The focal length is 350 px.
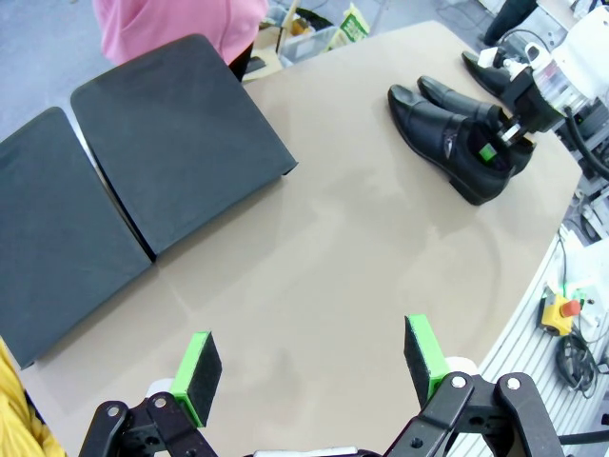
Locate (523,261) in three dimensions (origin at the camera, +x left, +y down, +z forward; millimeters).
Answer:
(-403, 50, 549)

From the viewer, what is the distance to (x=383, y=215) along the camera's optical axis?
0.517 meters

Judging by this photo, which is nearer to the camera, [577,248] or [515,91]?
[515,91]

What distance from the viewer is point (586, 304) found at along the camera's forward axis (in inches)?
26.34

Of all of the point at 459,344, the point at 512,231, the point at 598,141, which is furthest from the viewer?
the point at 598,141

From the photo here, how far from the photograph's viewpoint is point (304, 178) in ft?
1.681

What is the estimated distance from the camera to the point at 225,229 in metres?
0.456

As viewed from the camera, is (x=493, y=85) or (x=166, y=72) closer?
(x=166, y=72)

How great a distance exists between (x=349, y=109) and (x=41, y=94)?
1.823 meters

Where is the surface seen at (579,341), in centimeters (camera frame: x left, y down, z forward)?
(-69.5, 27.2, 64.5)

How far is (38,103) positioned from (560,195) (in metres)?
2.260

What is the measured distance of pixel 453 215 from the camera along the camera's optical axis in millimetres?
548

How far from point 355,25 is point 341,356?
1574mm

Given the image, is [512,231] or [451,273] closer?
[451,273]

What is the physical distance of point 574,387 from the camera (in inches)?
22.96

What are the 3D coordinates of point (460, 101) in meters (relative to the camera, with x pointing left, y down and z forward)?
(-0.299, -0.256, 0.589)

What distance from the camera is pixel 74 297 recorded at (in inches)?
12.48

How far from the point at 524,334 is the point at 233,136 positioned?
2.355 feet

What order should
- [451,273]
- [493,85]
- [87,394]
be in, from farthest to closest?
1. [493,85]
2. [451,273]
3. [87,394]

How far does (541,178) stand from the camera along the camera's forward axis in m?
0.652

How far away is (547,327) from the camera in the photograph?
2.109 ft

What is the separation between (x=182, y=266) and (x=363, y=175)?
0.306 m

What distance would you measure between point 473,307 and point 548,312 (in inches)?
13.00
